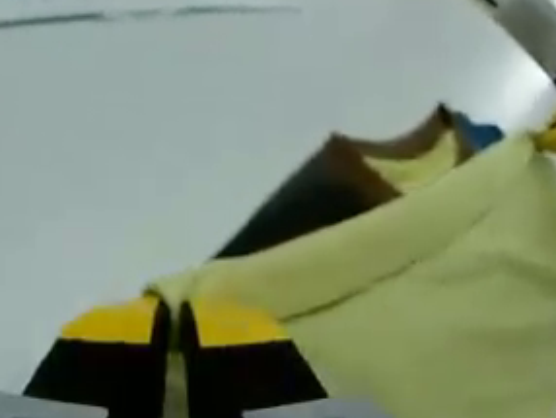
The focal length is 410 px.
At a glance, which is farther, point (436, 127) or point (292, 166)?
point (436, 127)

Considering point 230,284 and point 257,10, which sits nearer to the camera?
point 230,284

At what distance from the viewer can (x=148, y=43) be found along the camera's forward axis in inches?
8.09

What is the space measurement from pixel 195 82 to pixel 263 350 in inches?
6.07

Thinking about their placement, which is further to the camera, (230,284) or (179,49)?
(179,49)

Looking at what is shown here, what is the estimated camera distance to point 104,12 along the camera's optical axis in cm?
20.4

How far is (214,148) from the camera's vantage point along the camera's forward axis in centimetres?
18.5

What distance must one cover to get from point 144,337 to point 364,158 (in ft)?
0.52

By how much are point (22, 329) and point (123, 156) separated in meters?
0.08

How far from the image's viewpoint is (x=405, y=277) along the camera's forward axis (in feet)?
0.59

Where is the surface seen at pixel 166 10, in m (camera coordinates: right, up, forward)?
(-0.066, 0.123, 0.229)

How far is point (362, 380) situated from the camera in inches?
5.63

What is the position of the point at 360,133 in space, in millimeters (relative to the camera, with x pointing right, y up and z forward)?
(49, 42, 235)

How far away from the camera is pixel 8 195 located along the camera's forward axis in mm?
131

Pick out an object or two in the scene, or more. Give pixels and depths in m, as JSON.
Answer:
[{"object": "yellow garment", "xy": [448, 271], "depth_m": 0.192}]

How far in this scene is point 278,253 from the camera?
0.509 ft

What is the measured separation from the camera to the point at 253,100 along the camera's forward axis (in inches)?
8.42

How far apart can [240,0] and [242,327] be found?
242mm
